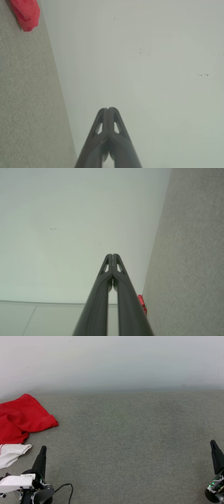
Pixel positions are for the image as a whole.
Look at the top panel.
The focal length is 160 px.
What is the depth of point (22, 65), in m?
0.22
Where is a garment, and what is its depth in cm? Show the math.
Position in the image: (23, 8)
Edges: (13, 11), (37, 1)
Span in the image = √((37 - 13)² + (11 - 1)²) = 26 px
True span ≈ 3.3 cm
Depth = focal length · true span / span in the image = 160 · 3.3 / 26 = 20.3 cm
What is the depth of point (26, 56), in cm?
23.3
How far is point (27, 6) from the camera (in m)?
0.20
